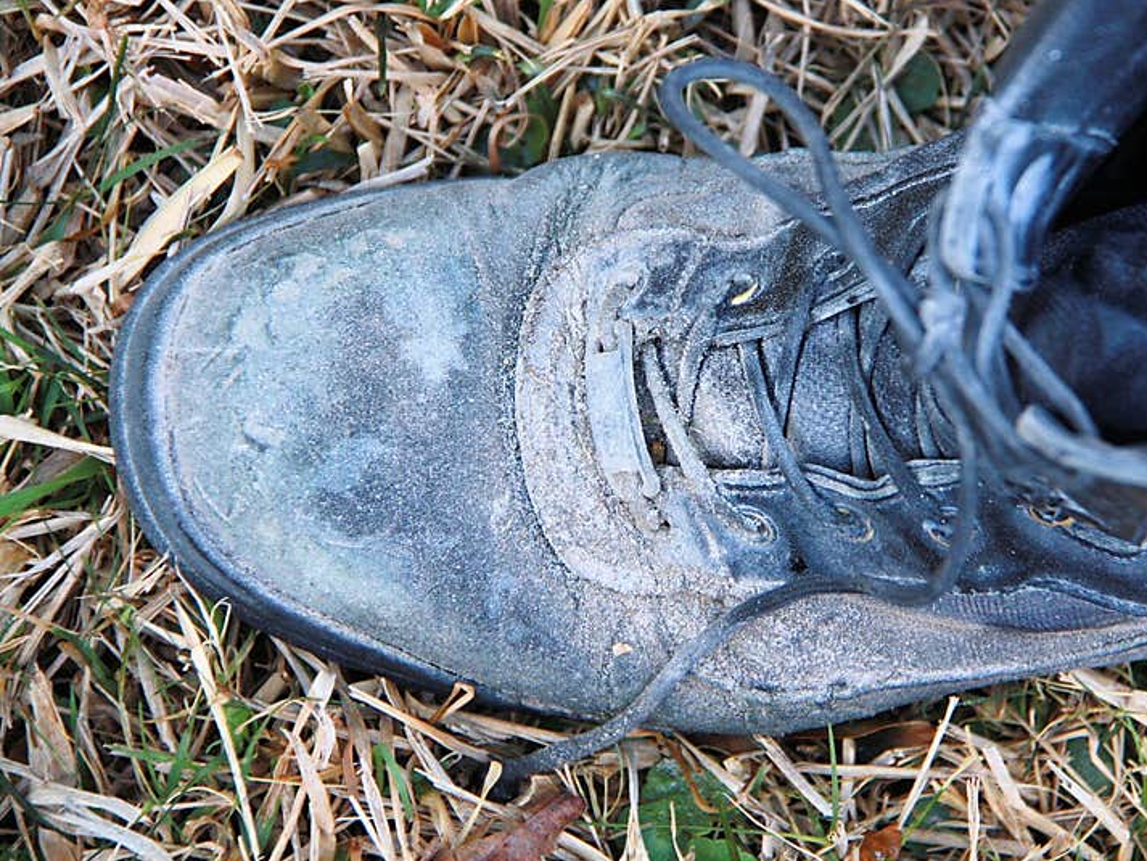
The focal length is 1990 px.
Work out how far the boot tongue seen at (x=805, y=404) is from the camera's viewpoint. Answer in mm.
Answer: 386 millimetres
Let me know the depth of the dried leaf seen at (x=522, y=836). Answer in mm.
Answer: 420 millimetres
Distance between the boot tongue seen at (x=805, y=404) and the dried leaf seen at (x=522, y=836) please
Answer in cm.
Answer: 11.2 centimetres
